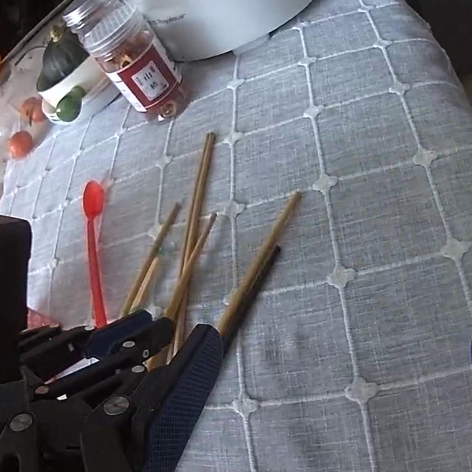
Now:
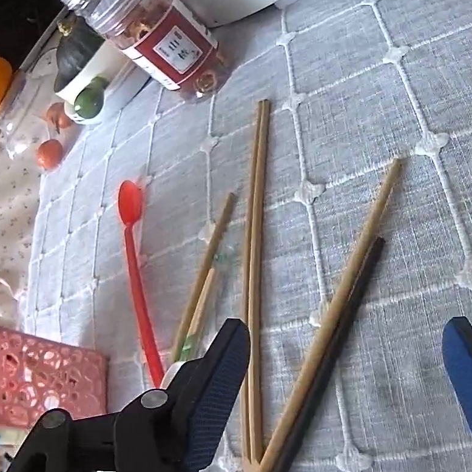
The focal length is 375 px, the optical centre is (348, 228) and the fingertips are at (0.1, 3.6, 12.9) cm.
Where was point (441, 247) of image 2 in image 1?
[320, 256]
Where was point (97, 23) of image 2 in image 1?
[91, 48]
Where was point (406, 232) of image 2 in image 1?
[297, 243]
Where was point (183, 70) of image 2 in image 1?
[152, 97]
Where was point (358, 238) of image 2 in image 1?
[263, 245]
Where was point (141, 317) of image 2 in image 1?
[94, 293]
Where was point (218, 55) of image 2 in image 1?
[180, 88]
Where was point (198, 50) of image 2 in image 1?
[165, 83]
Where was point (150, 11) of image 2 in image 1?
[134, 45]
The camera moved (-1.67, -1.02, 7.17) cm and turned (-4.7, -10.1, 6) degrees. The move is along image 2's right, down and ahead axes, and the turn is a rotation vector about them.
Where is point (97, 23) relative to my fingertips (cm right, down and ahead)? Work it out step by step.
Match in image 1: (91, 48)
Lens distortion: too large to triangulate
Estimated depth ≈ 18.7 cm
Right of the camera ≈ -17.5 cm
Down from the camera ≈ -14.3 cm
Offset = (right, down, depth) − fingertips = (-17.5, -14.3, 18.7) − (0.1, 3.6, 12.9) = (-17.6, -17.9, 5.8) cm
Between the fingers? no
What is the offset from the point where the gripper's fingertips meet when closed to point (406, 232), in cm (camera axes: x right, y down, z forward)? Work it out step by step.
Match in image 1: (297, 243)
Lens distortion: small
Without the rotation = (297, 243) rotated by (4.7, 10.1, -6) degrees = (364, 214)
Shift in x = 364 − 406 = -42 px
Pixels from centre = 364 − 348 = 16 px
Depth = (focal length × move right − pixels from centre × move ahead) / shift = (375 × (-1.67) − 16 × 7.17) / (-42) = (-626.25 − 114.72) / (-42) = -740.97 / (-42) = 17.6 cm
Right of the camera = (x − centre x) × depth / focal length = (406 − 348) × 17.6 / 375 = 2.7 cm
Down from the camera = (y − centre y) × depth / focal length = (232 − 228) × 17.6 / 375 = 0.2 cm
Offset = (right, down, depth) − fingertips = (2.7, 0.2, 17.6) − (0.1, 3.6, 12.9) = (2.6, -3.4, 4.7) cm
Between the fingers? no
